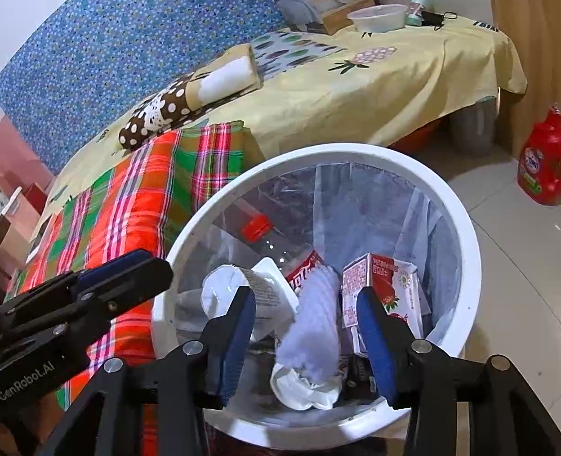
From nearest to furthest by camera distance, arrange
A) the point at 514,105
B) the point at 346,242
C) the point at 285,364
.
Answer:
the point at 285,364, the point at 346,242, the point at 514,105

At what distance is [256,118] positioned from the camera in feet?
1.803

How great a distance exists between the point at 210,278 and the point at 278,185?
0.118 m

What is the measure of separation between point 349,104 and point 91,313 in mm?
571

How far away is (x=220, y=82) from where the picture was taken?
663 mm

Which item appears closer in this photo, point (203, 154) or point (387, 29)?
point (203, 154)

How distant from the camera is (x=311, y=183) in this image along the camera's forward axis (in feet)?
0.897

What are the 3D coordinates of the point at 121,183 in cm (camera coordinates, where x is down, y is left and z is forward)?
(-7.1, 26.0, 39.4)

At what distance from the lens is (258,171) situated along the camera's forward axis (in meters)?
0.266

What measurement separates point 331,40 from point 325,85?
18.73 inches

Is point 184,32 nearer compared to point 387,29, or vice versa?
point 387,29

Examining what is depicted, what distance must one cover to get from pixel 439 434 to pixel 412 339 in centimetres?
4.0

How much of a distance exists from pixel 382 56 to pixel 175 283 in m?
0.664

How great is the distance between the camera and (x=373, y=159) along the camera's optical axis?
22.1 cm

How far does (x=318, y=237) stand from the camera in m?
0.317

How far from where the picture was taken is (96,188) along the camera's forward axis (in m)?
0.431

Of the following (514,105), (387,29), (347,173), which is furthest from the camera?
(387,29)

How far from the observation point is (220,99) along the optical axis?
2.333 feet

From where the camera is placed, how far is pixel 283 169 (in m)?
0.267

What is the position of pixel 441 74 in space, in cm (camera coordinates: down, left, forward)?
(-36.5, -37.3, 49.9)

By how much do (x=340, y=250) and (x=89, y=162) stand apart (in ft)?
3.998

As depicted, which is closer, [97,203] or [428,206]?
[428,206]

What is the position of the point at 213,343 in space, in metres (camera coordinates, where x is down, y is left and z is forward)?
(0.037, 0.022, 0.083)
